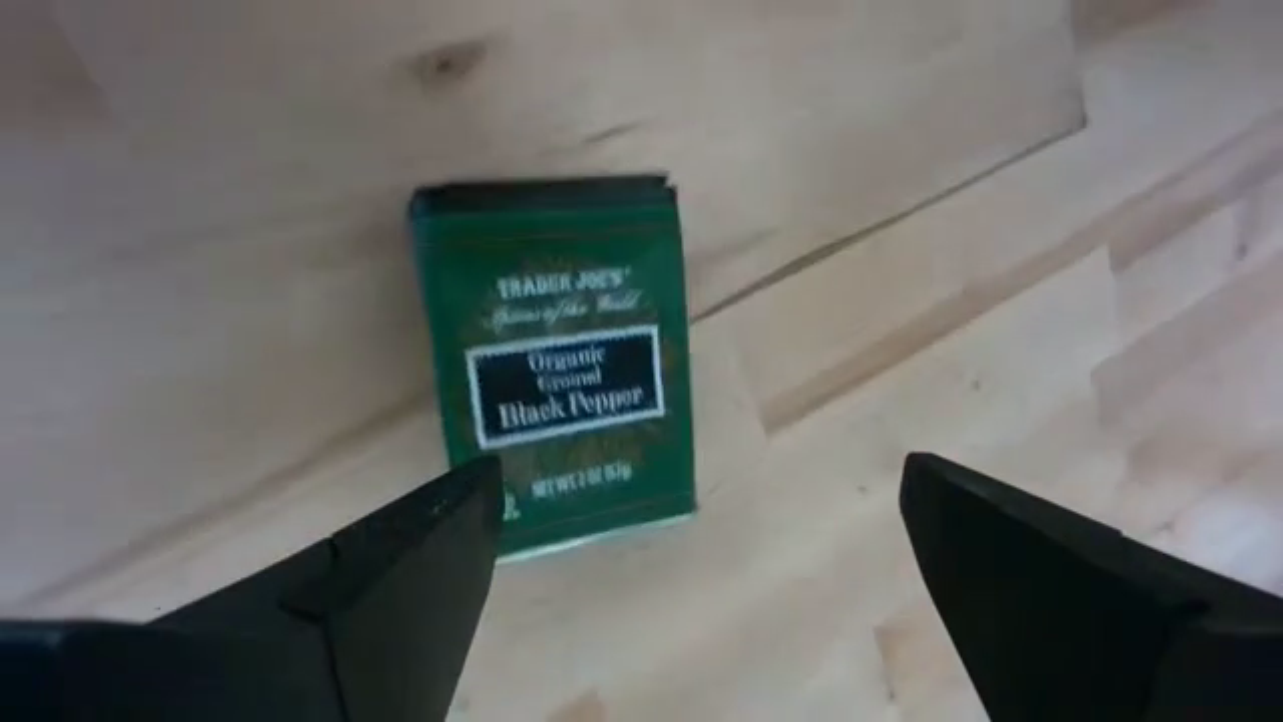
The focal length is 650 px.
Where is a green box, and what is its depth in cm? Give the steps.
Location: (550, 253)
Edges: (539, 181), (587, 536)
Span in the image = sqrt((587 - 539)^2 + (536 - 181)^2) = 358 px
Actual span ≈ 7.9 cm
Distance = focal length * actual span / span in the image = 650 * 7.9 / 358 = 14.3 cm
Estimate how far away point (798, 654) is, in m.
0.219
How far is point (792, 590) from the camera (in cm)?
21.3
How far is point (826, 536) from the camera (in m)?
0.214
